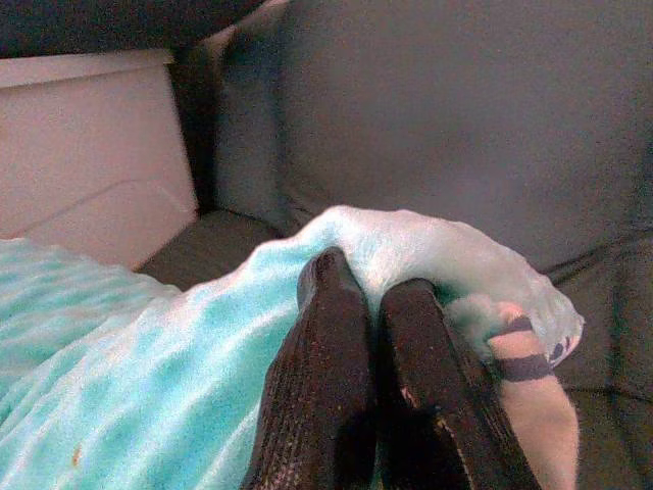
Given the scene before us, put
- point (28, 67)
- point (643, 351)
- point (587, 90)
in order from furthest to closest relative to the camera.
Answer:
point (643, 351), point (587, 90), point (28, 67)

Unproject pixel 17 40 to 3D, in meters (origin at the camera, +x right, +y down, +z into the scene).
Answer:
(-0.322, -0.209, 0.429)

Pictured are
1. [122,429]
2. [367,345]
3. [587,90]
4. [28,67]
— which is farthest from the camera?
[587,90]

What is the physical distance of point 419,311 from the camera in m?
0.074

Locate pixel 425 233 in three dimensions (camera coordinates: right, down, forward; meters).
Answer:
(0.022, -0.002, 0.093)

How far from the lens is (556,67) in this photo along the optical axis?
0.488 metres

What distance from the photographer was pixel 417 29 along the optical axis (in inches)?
20.65

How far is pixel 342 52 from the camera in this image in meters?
0.562

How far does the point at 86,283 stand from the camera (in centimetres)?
20.7

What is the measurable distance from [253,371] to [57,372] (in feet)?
0.274

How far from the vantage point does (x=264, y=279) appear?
0.361 ft

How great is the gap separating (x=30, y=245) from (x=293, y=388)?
0.736ft

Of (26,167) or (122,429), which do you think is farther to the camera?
(26,167)

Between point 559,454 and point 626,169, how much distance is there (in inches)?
22.57

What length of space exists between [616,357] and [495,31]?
0.474m

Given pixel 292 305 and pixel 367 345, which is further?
pixel 292 305

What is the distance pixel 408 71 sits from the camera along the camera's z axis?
20.97 inches

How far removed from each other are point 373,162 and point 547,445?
522 mm

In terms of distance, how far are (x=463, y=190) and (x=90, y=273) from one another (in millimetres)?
457

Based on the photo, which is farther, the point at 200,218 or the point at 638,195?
the point at 200,218

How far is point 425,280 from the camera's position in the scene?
8.9 cm

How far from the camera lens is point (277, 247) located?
0.114 metres

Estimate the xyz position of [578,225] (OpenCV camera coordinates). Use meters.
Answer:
(0.332, -0.021, 0.541)
